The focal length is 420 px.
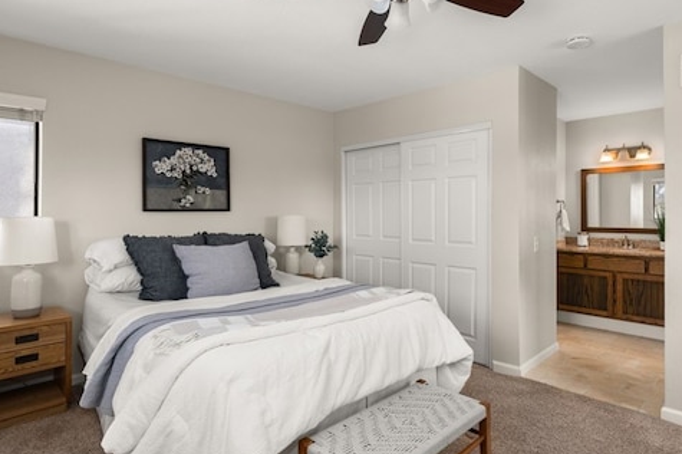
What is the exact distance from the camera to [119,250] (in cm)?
308

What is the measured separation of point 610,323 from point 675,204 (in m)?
2.59

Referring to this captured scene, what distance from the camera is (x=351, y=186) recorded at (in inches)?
189

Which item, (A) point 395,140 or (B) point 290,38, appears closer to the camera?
(B) point 290,38

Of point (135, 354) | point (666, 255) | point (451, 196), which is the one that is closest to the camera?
point (135, 354)

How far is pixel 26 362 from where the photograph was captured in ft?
8.58

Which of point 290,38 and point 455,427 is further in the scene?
point 290,38

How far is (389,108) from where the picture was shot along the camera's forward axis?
14.2 feet

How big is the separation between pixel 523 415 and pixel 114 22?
3588 millimetres

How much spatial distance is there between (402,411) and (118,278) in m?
2.16

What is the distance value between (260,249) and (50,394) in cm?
170

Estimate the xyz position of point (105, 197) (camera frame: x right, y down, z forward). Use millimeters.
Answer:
(-1819, -230, 3295)

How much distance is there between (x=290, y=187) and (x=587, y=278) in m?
3.50

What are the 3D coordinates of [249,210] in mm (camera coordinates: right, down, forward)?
(-898, -165, 4166)

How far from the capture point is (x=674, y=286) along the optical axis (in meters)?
2.65

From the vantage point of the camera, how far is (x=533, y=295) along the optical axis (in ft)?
11.9

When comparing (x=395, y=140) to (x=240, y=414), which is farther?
(x=395, y=140)

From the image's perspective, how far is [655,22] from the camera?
2.59 meters

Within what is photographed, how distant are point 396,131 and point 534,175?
1.37 m

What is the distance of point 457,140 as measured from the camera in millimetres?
3789

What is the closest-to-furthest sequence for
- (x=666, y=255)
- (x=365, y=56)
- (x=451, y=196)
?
(x=666, y=255) → (x=365, y=56) → (x=451, y=196)

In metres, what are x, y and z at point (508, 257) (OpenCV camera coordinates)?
(1.38, 0.25, 3.47)

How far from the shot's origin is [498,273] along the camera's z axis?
353 centimetres
